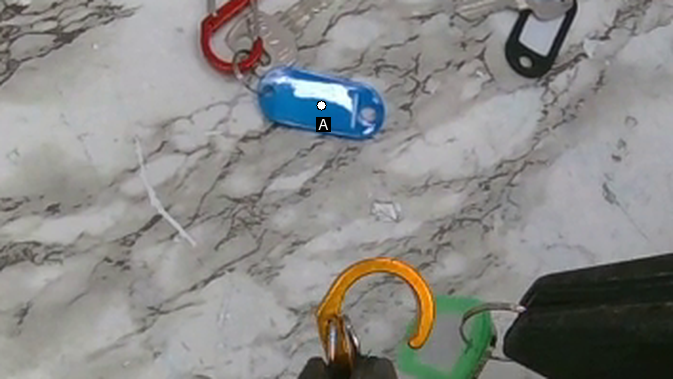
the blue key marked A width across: 22 millimetres
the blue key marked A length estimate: 49 millimetres
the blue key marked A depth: 278 millimetres
